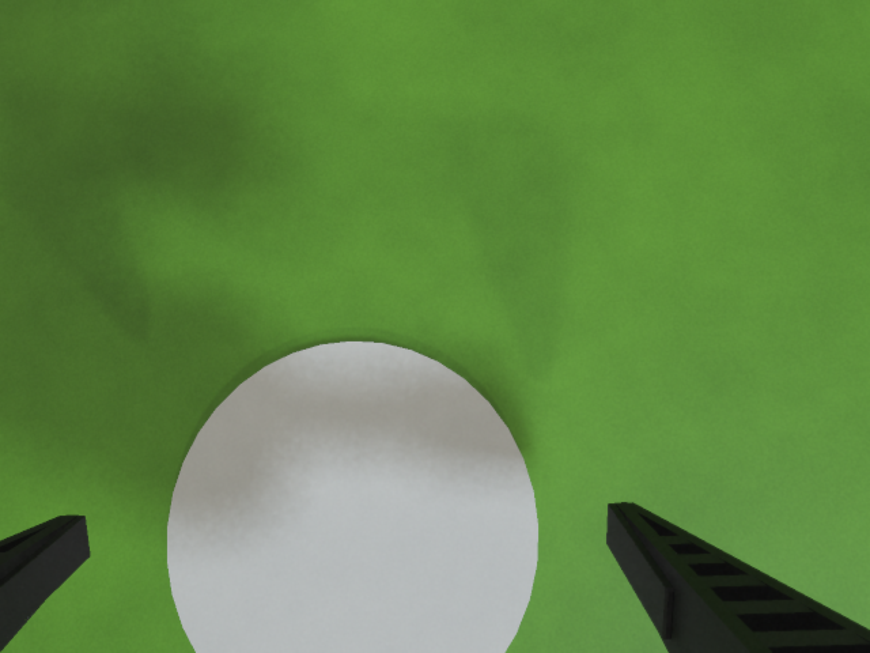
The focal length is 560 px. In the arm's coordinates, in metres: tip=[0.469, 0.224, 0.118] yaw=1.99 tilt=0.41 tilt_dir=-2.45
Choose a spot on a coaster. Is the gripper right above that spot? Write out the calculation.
Coaster: pixel (352, 512)
Where the gripper would land: (382, 511)
Gap right in the picture ≈ -0.009 m
Gap up in the picture ≈ 0.000 m
Picture right, in the arm's axes = (cos(yaw), sin(yaw)) = (cos(1.99), sin(1.99)) = (-0.407, 0.913)
Picture up, in the arm's axes = (-sin(yaw), cos(yaw)) = (-0.913, -0.407)
Move = gap right × picture right + gap up × picture up = -0.009 × (-0.407, 0.913) + 0.000 × (-0.913, -0.407) = (0.004, -0.008) m
New position = tip + move = (0.469, 0.224) + (0.004, -0.008) = (0.473, 0.216) m
Distance to move = √(0.004² + (-0.008)²) = 0.009 m
Lined up (within 0.02 m)? 0.009 < 0.02, so yes
